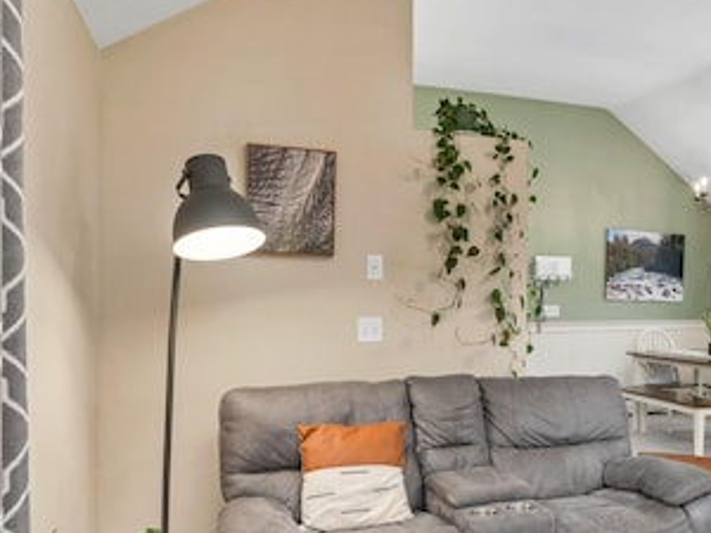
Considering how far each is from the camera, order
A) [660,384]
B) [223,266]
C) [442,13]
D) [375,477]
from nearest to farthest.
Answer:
[375,477]
[223,266]
[442,13]
[660,384]

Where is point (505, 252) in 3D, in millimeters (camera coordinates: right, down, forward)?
(774, -71, 3454)

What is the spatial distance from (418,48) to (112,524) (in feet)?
13.6

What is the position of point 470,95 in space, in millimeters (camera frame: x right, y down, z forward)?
(1129, -1605, 6669)

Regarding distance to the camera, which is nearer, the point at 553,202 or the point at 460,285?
the point at 460,285

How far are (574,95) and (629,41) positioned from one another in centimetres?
148

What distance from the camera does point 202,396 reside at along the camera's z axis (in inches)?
125

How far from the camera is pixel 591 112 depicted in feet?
22.8

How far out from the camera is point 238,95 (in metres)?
3.29

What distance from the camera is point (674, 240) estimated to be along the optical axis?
278 inches

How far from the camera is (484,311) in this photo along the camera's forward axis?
11.2ft

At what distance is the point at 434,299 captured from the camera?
11.1 feet

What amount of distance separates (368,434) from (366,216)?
1087 mm

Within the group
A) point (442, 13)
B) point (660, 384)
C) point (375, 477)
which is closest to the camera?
point (375, 477)

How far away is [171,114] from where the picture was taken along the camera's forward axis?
3.24 meters

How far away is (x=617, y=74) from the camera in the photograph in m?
5.91

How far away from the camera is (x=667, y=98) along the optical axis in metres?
6.21

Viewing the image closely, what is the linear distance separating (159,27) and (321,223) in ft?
3.41

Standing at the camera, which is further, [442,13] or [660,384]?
[660,384]

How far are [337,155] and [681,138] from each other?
15.4 ft

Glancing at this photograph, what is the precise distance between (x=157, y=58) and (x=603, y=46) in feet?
11.6

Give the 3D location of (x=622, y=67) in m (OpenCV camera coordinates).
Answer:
(2.27, -1.69, 5.73)

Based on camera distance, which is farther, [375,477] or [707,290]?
[707,290]
